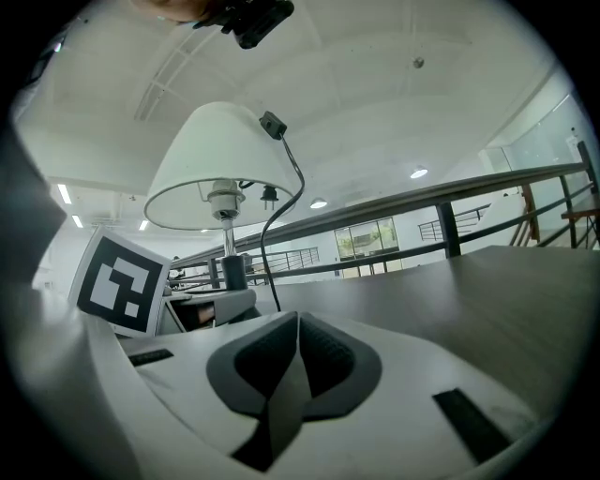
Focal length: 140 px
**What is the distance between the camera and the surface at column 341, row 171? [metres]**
about 3.936 metres

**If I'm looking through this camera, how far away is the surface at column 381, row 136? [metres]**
about 2.765 metres

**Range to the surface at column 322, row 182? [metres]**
about 4.345 metres

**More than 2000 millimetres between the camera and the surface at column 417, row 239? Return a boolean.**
true

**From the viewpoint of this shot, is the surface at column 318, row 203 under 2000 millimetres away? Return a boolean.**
false

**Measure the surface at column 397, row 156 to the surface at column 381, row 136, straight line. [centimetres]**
about 106.0 centimetres

